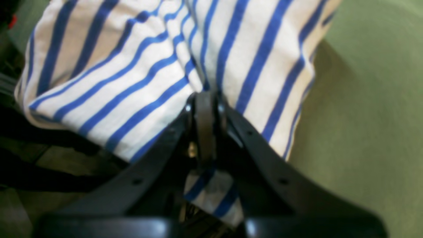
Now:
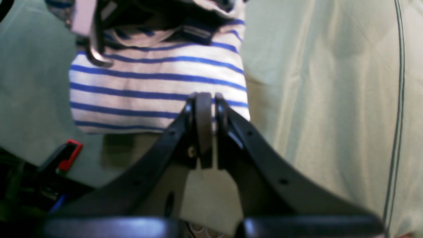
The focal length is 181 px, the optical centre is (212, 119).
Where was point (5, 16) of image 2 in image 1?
out of view
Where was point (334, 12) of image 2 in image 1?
out of view
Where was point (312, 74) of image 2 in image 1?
out of view
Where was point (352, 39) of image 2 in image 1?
out of view
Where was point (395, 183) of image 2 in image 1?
out of view
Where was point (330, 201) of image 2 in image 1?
on the gripper
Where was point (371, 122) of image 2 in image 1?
out of view
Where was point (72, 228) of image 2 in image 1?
on the gripper
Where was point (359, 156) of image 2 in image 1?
out of view
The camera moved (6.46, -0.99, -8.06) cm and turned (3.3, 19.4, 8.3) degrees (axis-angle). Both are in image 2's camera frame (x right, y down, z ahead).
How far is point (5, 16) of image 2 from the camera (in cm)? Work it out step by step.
In image 1: out of view, so can't triangulate
Depth ≈ 27.0 cm
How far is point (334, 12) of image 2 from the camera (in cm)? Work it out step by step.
In image 1: out of view, so can't triangulate
Depth ≈ 26.8 cm
